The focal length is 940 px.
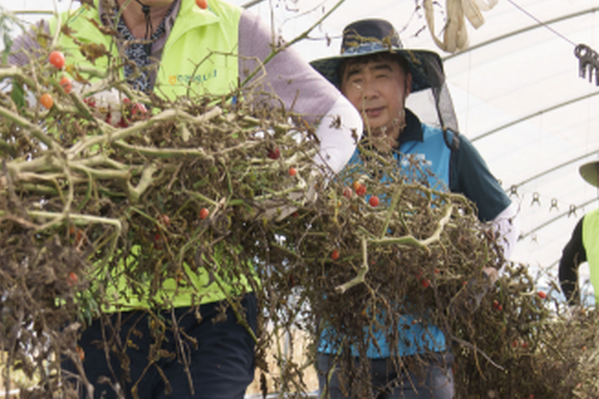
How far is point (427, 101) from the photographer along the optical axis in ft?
10.4

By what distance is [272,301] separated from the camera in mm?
2076

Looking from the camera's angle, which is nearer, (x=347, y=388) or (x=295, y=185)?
(x=295, y=185)

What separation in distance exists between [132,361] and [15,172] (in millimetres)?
1007

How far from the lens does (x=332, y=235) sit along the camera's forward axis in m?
1.98

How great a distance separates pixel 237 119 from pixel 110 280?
402 millimetres

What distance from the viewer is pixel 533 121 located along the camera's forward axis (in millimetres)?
12204

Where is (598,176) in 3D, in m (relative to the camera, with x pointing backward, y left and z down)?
(-5.09, -1.63, -0.13)

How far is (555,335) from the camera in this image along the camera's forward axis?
3539 millimetres

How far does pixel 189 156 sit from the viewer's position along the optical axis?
1.60 metres

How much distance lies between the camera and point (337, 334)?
237cm

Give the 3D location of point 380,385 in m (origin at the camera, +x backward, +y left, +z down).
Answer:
(-2.78, -0.24, 0.55)

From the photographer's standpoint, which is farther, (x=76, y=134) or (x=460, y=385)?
(x=460, y=385)

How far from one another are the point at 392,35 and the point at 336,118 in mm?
683

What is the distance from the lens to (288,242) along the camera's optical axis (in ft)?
6.64

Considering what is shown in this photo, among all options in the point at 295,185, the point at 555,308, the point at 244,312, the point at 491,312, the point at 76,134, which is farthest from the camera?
the point at 555,308

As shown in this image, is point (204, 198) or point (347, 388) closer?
point (204, 198)

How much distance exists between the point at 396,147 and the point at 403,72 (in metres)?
0.29

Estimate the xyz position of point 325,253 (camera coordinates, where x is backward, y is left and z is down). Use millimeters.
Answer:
(-2011, -55, 116)

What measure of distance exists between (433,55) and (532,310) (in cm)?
97

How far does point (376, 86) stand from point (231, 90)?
1.21 metres

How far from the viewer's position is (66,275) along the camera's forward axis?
4.34ft

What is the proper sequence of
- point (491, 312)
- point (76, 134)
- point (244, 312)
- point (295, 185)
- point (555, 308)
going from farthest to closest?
point (555, 308) → point (491, 312) → point (244, 312) → point (295, 185) → point (76, 134)
